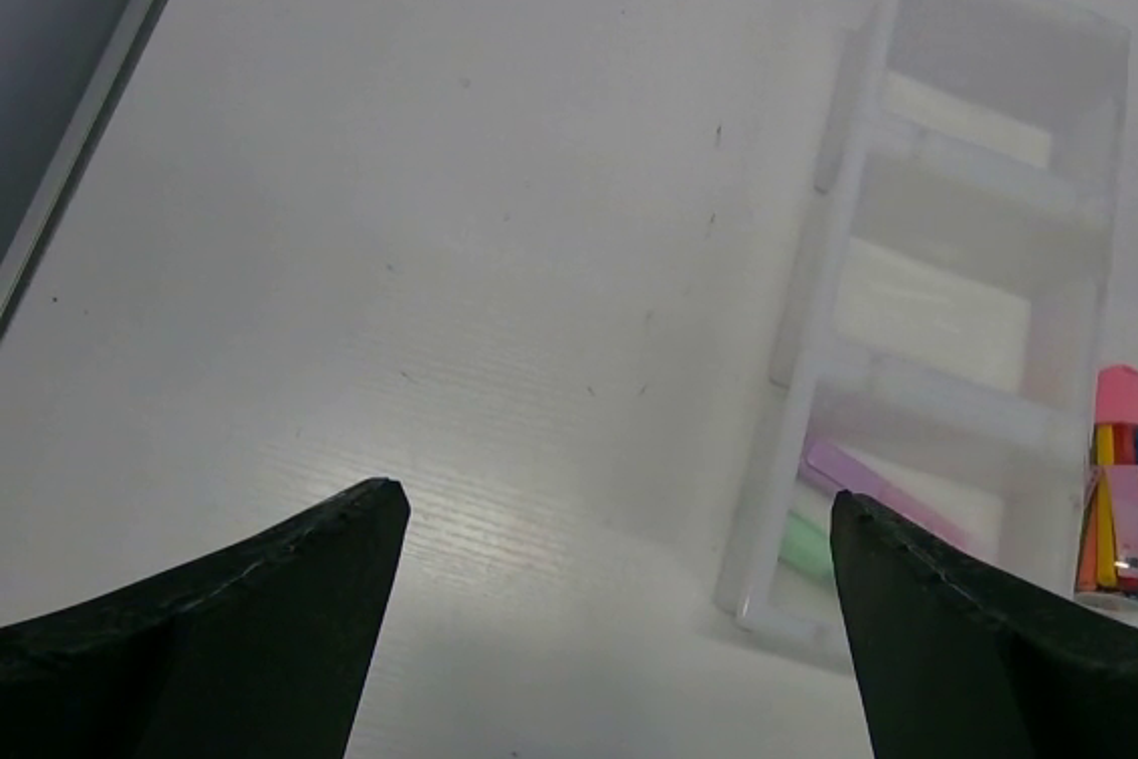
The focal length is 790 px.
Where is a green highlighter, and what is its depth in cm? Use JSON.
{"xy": [804, 542], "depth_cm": 38.4}
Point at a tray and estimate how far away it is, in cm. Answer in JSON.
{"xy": [933, 313], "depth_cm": 44.7}
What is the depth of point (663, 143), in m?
0.439
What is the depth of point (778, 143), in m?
0.453
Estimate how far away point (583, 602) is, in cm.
37.4
